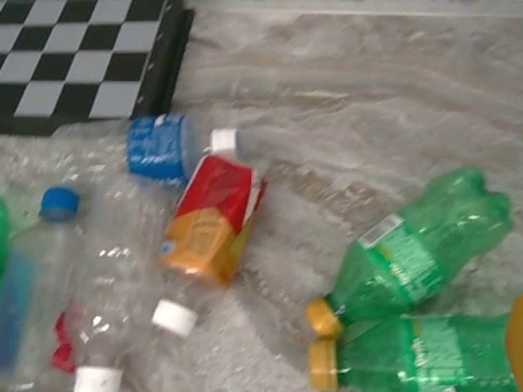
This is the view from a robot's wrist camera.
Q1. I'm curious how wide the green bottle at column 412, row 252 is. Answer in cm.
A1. 5.7 centimeters

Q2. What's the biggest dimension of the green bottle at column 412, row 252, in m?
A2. 0.154 meters

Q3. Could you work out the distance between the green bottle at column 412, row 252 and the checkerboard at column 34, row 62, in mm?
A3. 406 millimeters

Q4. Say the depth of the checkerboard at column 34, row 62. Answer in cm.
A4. 54.0 centimeters

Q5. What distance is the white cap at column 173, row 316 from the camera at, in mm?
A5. 369 millimeters

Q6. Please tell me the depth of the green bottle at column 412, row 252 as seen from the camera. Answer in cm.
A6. 34.8 centimeters

